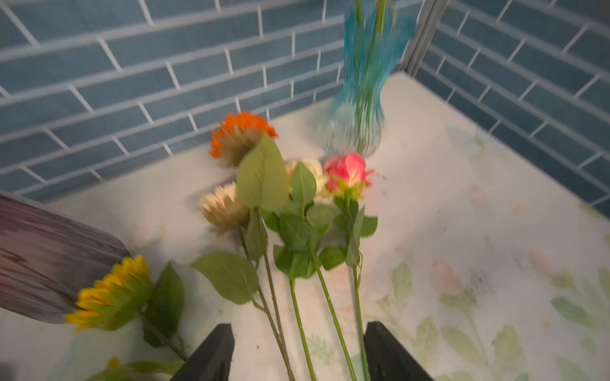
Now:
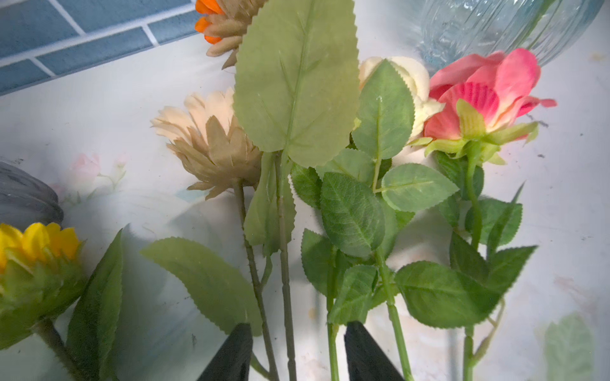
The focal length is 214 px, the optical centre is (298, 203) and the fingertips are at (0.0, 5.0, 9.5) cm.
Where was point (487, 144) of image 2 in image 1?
[352, 192]
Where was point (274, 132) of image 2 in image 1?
[254, 198]
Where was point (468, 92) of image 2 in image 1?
[338, 171]
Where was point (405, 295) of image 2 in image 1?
[323, 263]
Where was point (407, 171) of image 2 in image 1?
[317, 207]
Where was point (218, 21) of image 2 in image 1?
[224, 152]
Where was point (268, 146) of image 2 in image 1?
[252, 204]
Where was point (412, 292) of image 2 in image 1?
[325, 261]
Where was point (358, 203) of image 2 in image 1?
[297, 226]
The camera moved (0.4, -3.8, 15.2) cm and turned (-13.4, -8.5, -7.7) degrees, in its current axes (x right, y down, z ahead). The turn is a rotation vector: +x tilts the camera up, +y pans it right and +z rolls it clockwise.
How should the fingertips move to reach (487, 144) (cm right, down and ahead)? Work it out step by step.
In image 1: (352, 192)
Lens distortion: small
Without the rotation = (352, 192) rotated by (13.4, 8.5, 7.7) degrees = (395, 149)
Parallax in x = 395 - 487 = -92 px
Pixels from centre = 395 - 298 = 97 px
Depth = (focal length * move right - pixels from centre * move ahead) / parallax = (214 * 0.4 - 97 * 15.2) / (-92) = (85.6 - 1474.4) / (-92) = -1388.8 / (-92) = 15.1 cm
Right of the camera ~ 13.4 cm
Down from the camera ~ -3.9 cm
Offset = (right, down, depth) - fingertips = (13.4, -3.9, 15.1) - (0.0, 5.0, 9.5) = (13.4, -8.9, 5.6) cm
Between the fingers? no
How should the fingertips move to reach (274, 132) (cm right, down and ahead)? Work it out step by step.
In image 1: (254, 198)
Lens distortion: small
Without the rotation = (254, 198) rotated by (13.4, 8.5, 7.7) degrees = (290, 143)
Parallax in x = 290 - 274 = 16 px
Pixels from centre = 290 - 298 = -8 px
Depth = (focal length * move right - pixels from centre * move ahead) / parallax = (214 * 0.4 - (-8) * 15.2) / 16 = (85.6 - (-121.6)) / 16 = 207.2 / 16 = 12.9 cm
Right of the camera ~ -1.5 cm
Down from the camera ~ -4.0 cm
Offset = (right, down, depth) - fingertips = (-1.5, -4.0, 12.9) - (0.0, 5.0, 9.5) = (-1.5, -9.0, 3.4) cm
Between the fingers? no
